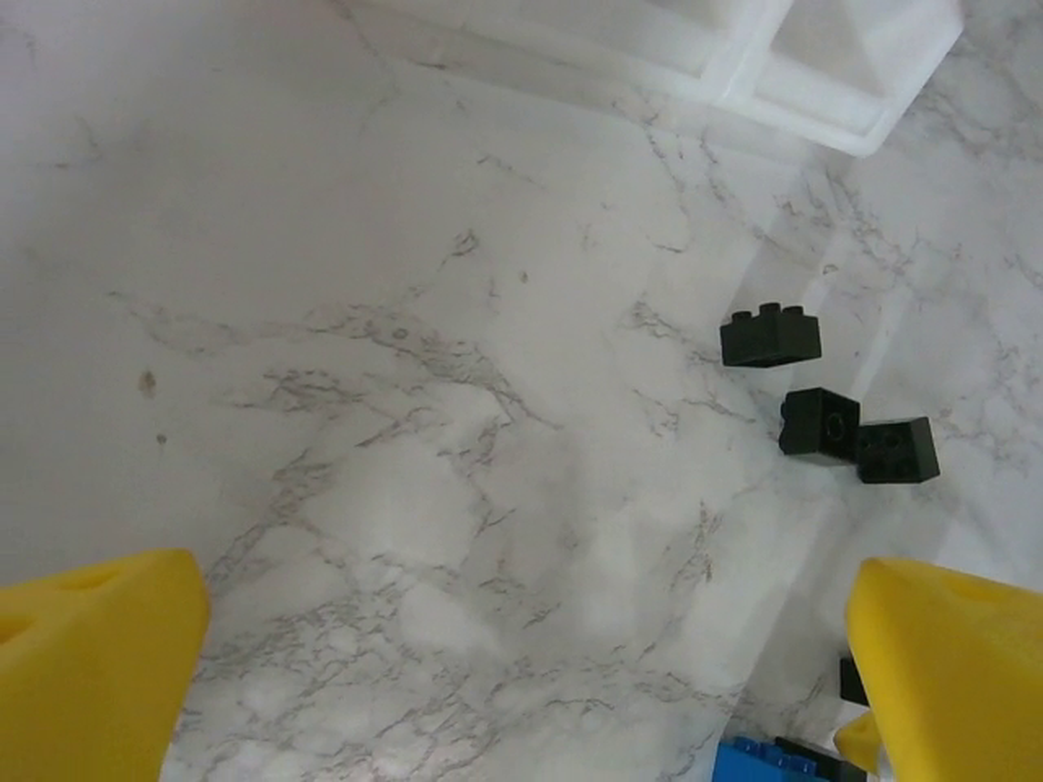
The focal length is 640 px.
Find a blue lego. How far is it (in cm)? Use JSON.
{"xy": [747, 758], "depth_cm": 25.5}
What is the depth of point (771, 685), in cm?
28.8
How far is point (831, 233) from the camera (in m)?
0.360
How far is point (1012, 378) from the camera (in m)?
0.450
